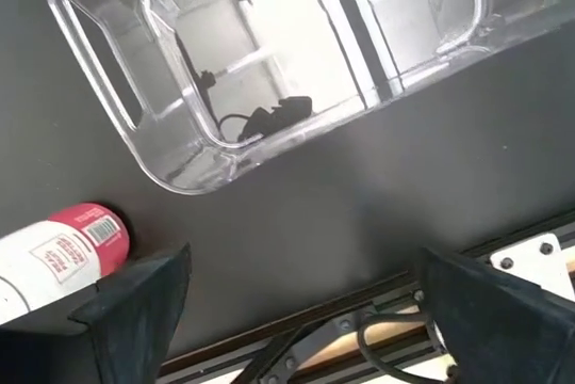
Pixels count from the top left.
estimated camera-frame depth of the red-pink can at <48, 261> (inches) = 8.2
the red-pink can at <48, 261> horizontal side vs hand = left
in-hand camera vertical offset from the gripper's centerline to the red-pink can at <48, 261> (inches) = down 2.2
